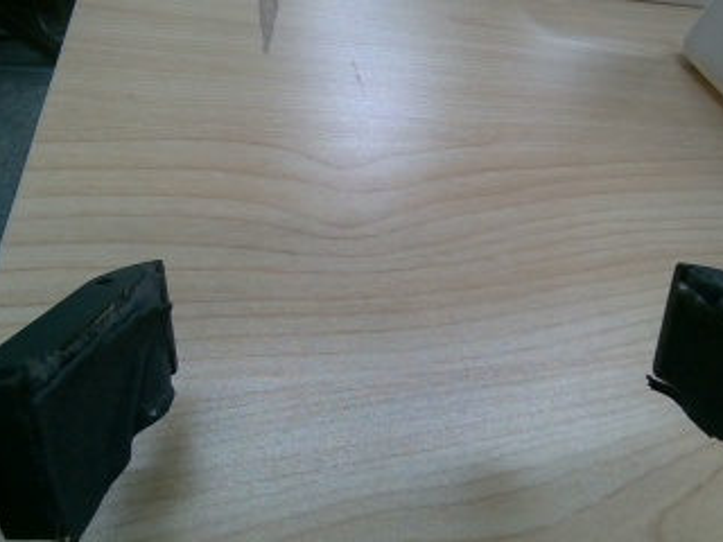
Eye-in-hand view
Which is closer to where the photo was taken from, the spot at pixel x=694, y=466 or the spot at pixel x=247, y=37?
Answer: the spot at pixel x=694, y=466
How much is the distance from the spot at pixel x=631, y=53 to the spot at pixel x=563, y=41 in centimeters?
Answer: 4.0 cm
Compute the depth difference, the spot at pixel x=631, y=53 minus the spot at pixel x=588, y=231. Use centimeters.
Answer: 9.0 cm
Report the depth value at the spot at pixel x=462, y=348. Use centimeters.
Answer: 13.0 cm
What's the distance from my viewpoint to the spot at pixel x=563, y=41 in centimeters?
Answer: 25.0 cm
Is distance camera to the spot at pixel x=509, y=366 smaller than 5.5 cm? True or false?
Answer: false
